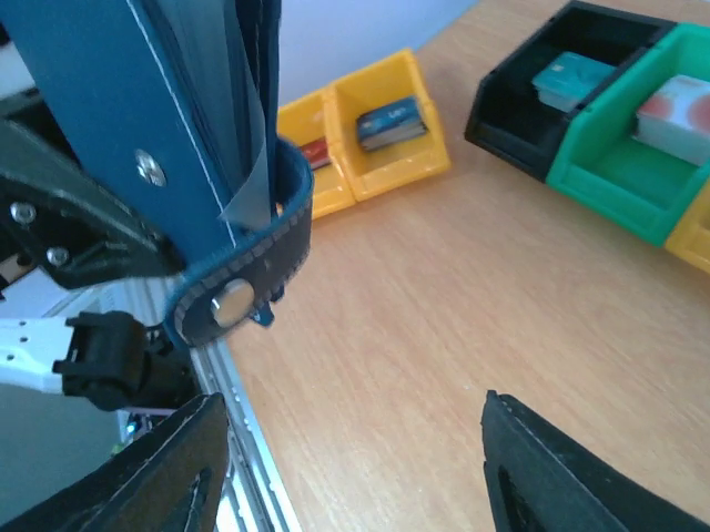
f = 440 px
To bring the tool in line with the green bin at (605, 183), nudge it right.
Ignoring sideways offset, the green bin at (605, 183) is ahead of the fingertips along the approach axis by 12.3 in.
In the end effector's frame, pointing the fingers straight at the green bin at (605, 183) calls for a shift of 8.8 in to the right and 1.3 in down.
